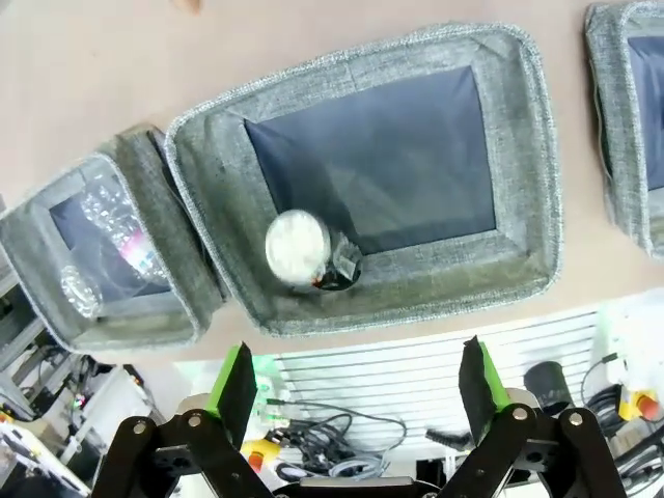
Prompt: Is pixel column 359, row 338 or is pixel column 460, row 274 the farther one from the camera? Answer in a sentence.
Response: Pixel column 359, row 338 is the more distant one.

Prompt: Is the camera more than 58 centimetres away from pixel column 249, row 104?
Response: No.

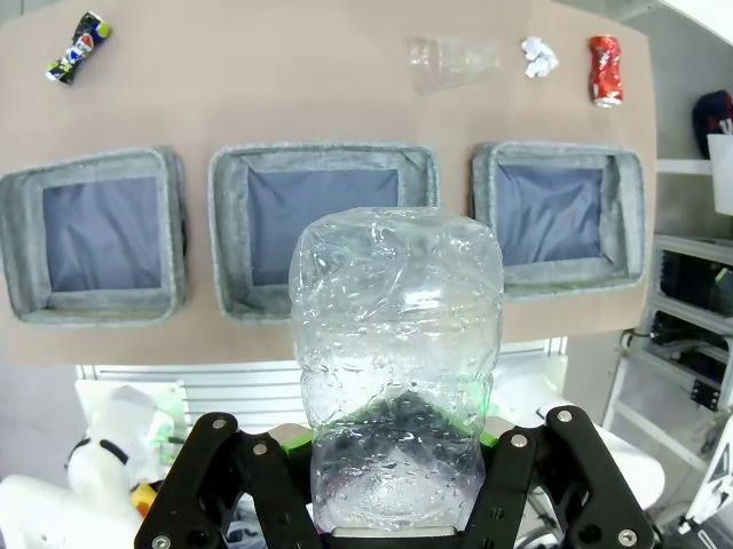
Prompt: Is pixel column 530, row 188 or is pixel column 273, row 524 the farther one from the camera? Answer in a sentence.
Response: Pixel column 530, row 188 is the more distant one.

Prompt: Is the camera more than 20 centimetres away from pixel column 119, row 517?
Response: Yes.

